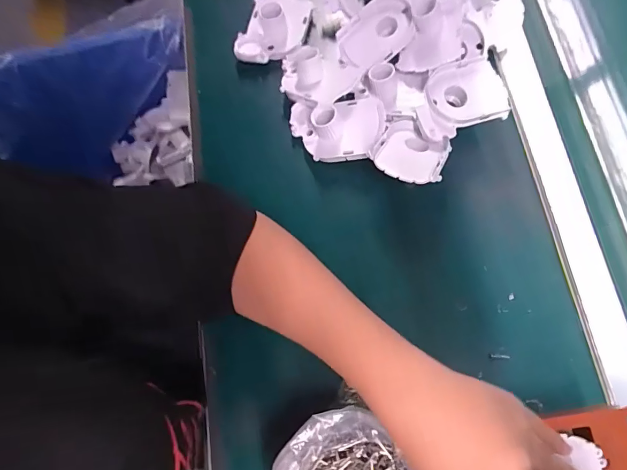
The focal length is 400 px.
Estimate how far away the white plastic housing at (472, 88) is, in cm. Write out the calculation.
Edges: (427, 102), (504, 84)
Actual size ≈ 8.0 cm
Size in the image = √((504 − 427)² + (102 − 84)²) = 79 px
Distance from the camera = focal length × actual size / size in the image = 400 × 8.0 / 79 = 40.5 cm
